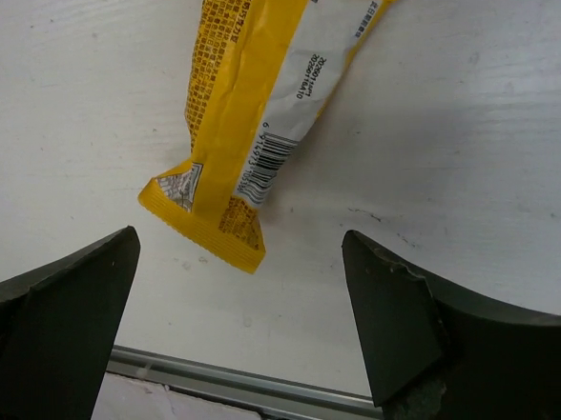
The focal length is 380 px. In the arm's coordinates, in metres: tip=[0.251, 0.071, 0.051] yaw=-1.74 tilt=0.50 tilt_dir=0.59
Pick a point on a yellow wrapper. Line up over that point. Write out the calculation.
Yellow wrapper: at (284, 27)
Going straight down, the gripper lands at: (248, 227)
Error right in the image ≈ 0.010 m
Error up in the image ≈ 0.076 m
Image right, in the arm's axes = (cos(yaw), sin(yaw)) = (cos(-1.74), sin(-1.74)) = (-0.168, -0.986)
Image up, in the arm's axes = (-sin(yaw), cos(yaw)) = (0.986, -0.168)
Move = error right × image right + error up × image up = 0.010 × (-0.168, -0.986) + 0.076 × (0.986, -0.168) = (0.073, -0.023) m
Target = tip + move = (0.251, 0.071) + (0.073, -0.023) = (0.324, 0.048) m
Length of the move = √(0.073² + (-0.023)²) = 0.077 m
Lined up to begin with (within 0.02 m)? 0.077 ≥ 0.02, so no
